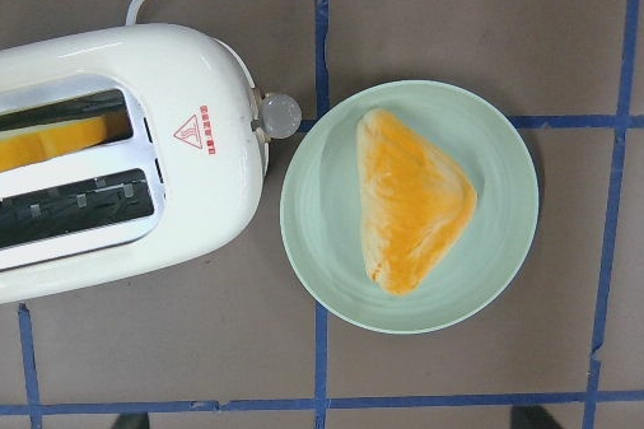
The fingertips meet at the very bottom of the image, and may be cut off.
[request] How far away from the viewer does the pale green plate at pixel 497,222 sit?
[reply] Approx. 46.5 cm
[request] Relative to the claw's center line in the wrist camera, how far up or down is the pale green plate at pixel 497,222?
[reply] 1.8 cm up
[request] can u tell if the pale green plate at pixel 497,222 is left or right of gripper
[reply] Right
